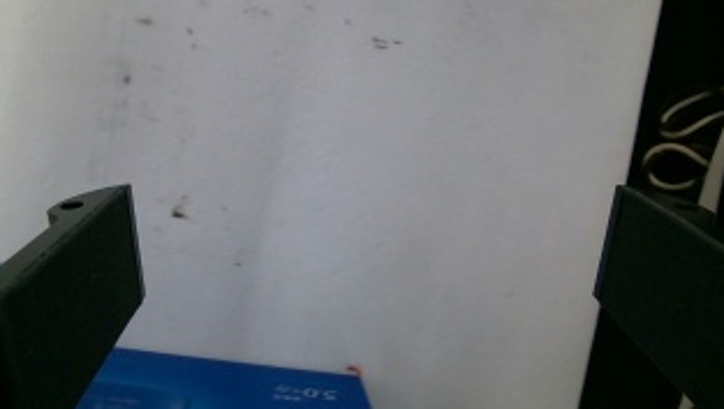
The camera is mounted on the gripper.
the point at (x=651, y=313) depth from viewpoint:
9 centimetres.
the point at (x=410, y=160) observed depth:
29 centimetres.
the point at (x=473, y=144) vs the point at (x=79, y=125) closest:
The point at (x=79, y=125).
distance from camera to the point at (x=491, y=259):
31 centimetres.
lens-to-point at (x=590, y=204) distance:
31 centimetres.
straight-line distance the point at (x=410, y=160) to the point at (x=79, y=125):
18 centimetres.
